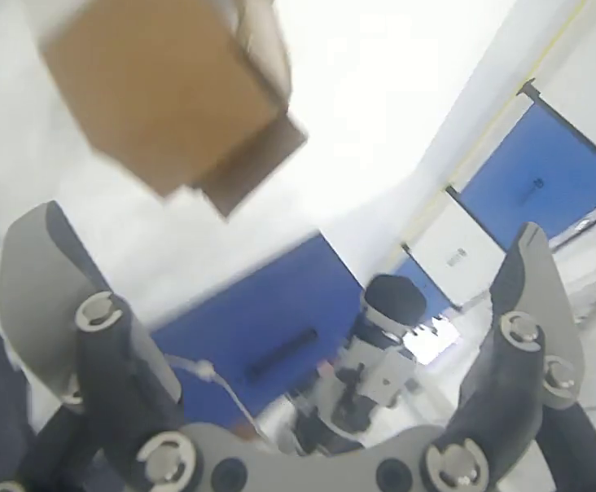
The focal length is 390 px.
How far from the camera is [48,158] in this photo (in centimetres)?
25.9

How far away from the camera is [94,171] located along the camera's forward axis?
0.29 meters

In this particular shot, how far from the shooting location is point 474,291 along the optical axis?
4.37 m

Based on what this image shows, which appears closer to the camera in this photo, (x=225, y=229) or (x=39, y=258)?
(x=39, y=258)

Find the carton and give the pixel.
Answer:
[172, 90]

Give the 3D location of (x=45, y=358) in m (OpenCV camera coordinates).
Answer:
(-0.054, 0.024, 0.087)

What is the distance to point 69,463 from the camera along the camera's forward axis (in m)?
0.08

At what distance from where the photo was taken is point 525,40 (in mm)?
2237

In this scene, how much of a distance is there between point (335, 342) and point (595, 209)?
3.11 meters

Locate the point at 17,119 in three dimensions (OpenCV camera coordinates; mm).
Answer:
(-164, -73, 223)

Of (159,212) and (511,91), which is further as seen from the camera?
(511,91)

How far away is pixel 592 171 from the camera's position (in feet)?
8.92

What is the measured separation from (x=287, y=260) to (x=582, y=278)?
6.12 meters

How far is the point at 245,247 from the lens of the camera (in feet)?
1.95

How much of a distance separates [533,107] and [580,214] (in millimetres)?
938

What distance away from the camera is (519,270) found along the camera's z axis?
0.10 m

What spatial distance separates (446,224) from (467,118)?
5.408ft

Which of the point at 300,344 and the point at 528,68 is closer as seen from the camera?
the point at 300,344
